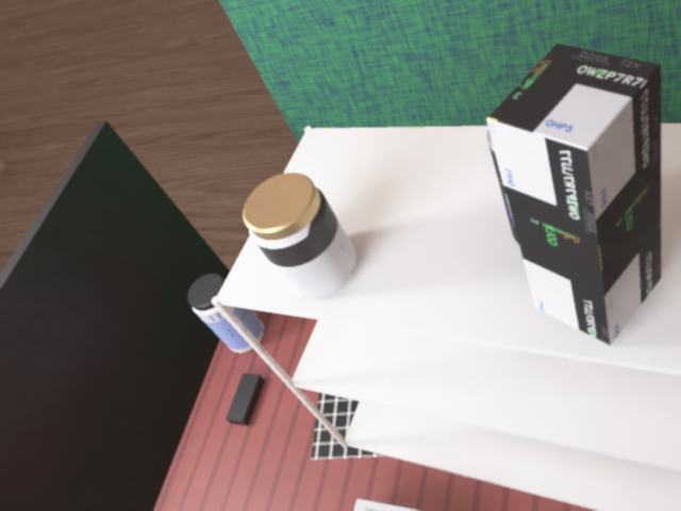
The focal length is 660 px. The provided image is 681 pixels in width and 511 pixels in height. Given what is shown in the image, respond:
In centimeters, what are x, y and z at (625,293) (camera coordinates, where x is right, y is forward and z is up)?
(20.2, 46.6, -2.7)

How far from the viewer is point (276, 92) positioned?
134.7cm

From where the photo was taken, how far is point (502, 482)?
2.715 feet

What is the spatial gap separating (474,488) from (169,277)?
26.92 inches

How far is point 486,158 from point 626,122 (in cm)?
29.6

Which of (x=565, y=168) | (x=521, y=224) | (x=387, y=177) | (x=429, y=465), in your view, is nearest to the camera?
(x=565, y=168)

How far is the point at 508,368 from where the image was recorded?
0.71 metres

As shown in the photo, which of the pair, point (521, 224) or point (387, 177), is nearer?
point (521, 224)

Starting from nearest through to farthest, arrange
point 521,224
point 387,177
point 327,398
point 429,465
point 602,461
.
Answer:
point 521,224, point 387,177, point 602,461, point 429,465, point 327,398

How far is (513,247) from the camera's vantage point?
1.891ft

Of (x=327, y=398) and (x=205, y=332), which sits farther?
(x=205, y=332)

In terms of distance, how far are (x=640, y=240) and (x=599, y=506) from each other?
459mm

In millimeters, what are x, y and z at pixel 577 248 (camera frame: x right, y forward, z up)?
(152, 420, 4)

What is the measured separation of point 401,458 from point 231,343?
1.164 feet

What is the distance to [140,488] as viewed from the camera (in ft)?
3.80

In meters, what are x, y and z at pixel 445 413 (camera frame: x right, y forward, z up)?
(0.113, 0.708, -0.171)

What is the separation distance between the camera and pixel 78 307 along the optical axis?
104.0 centimetres

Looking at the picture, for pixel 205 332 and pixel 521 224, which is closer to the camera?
pixel 521 224

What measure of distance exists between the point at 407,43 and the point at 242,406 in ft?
2.26

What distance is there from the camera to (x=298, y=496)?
925 mm

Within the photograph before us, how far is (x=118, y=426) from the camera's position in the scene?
3.654 feet

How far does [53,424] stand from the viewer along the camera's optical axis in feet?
3.26

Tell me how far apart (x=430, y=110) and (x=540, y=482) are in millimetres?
742
